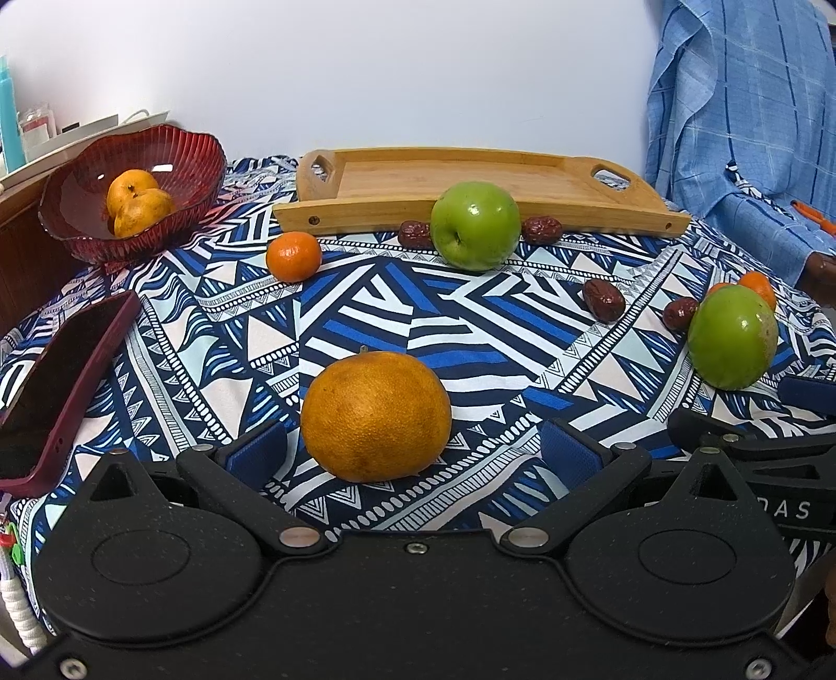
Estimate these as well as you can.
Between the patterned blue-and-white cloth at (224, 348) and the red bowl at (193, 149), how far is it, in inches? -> around 12.5 in
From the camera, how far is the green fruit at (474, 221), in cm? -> around 21.5 cm
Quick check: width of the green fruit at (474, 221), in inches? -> around 2.2 in
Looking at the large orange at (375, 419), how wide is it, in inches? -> around 1.9 in
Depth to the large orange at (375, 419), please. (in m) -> around 0.107 m
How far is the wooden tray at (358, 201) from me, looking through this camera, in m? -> around 0.269 m
